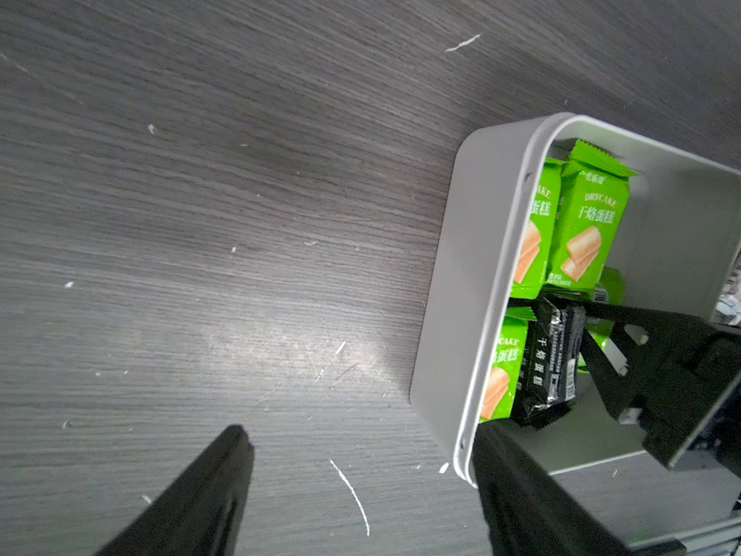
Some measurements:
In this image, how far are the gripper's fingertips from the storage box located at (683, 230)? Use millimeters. 276 millimeters
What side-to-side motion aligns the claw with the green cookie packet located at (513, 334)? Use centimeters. right by 9.4 centimeters
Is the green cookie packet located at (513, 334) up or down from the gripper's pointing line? down
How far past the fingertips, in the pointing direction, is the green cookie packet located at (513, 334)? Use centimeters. 8.3 centimeters
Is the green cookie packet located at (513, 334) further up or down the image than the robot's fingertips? up
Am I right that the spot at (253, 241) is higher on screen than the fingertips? yes
